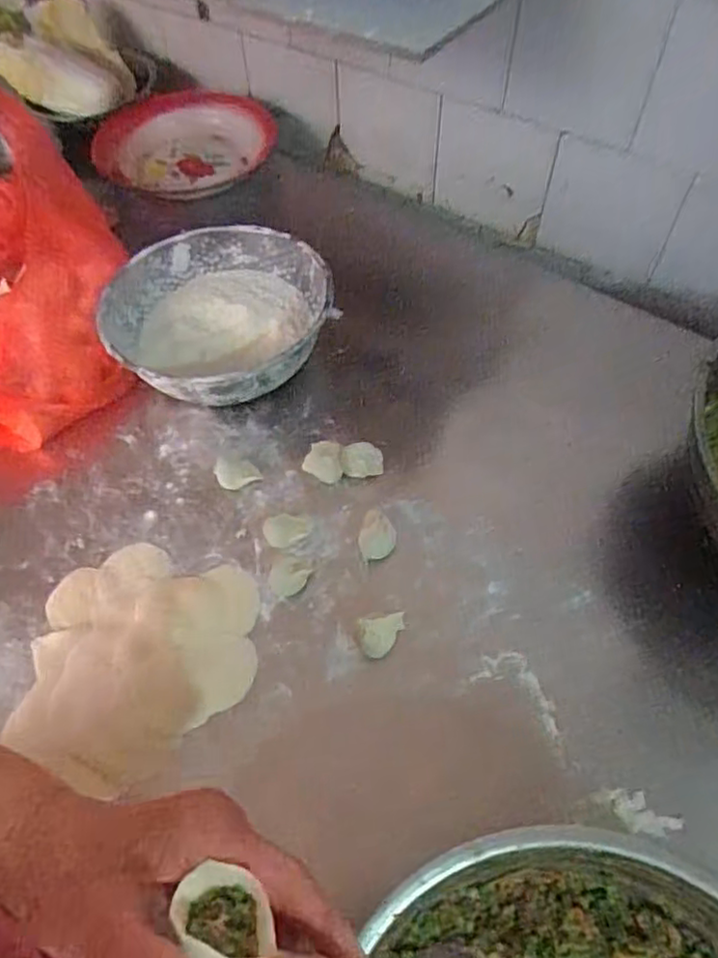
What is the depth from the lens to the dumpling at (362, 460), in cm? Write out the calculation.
Opposite edges: (340, 460), (383, 460)
Actual size across the view ≈ 4.0 cm
Size in pixels = 383 - 340 = 43 px
Focal length ≈ 660 px
Distance = focal length × actual size / size in pixels = 660 × 4.0 / 43 = 61.4 cm
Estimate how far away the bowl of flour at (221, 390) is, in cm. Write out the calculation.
Opposite edges: (96, 312), (334, 312)
Actual size across the view ≈ 24.2 cm
Size in pixels = 334 - 96 = 238 px
Distance = focal length × actual size / size in pixels = 660 × 24.2 / 238 = 67.1 cm
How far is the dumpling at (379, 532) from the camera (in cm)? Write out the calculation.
Opposite edges: (377, 509), (377, 562)
Actual size across the view ≈ 4.6 cm
Size in pixels = 562 - 509 = 53 px
Distance = focal length × actual size / size in pixels = 660 × 4.6 / 53 = 57.3 cm
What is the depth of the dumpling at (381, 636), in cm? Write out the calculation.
Opposite edges: (379, 616), (379, 660)
Actual size across the view ≈ 3.4 cm
Size in pixels = 660 - 616 = 44 px
Distance = focal length × actual size / size in pixels = 660 × 3.4 / 44 = 51.0 cm
